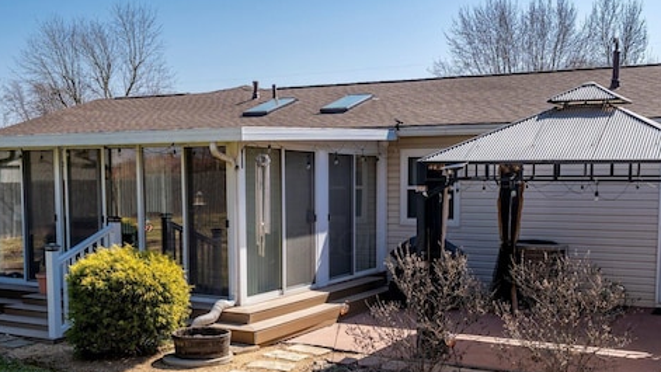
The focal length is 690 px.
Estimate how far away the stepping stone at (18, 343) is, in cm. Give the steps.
Edge pixels: (0, 346), (31, 341)
Physical size ≈ 35.1 cm
Apparent size = √((31 - 0)² + (346 - 341)²) = 31 px
Depth = focal length · physical size / apparent size = 690 · 35.1 / 31 = 781.3 cm
